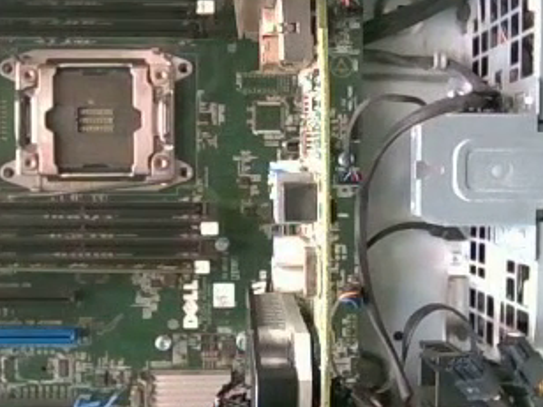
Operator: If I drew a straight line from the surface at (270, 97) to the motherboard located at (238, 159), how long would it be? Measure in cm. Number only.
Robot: 3.7
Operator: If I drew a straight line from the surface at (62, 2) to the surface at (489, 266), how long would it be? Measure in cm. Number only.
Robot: 26.4
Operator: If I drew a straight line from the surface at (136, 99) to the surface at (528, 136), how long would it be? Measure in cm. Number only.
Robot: 19.5
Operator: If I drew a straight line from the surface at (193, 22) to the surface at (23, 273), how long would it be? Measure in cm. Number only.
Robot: 16.3
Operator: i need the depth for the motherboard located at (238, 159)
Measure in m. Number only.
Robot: 0.376
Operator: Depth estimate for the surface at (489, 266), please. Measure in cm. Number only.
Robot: 36.3
